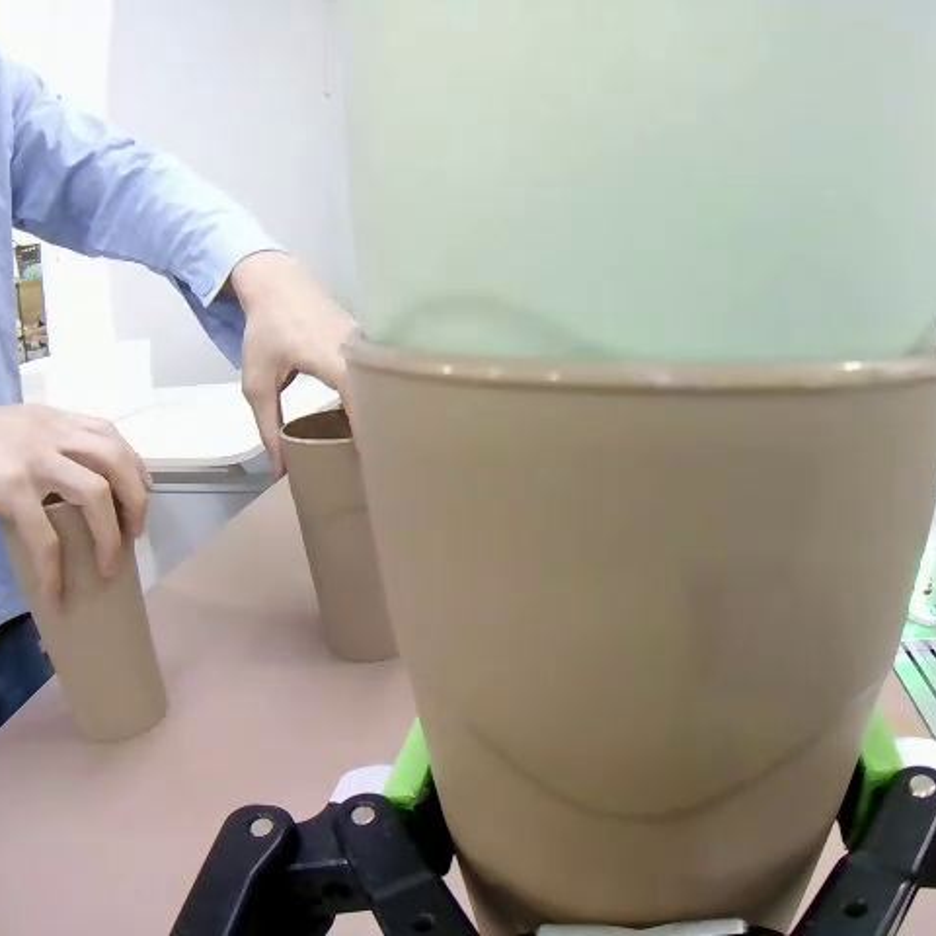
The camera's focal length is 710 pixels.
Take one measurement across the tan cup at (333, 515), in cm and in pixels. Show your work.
Real size ≈ 17.3 cm
Endpoints: (312, 416), (366, 660)
Size in the image = √((366 - 312)² + (660 - 416)²) = 250 px
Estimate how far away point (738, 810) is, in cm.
8.1
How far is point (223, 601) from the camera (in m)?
0.538
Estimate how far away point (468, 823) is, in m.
0.092
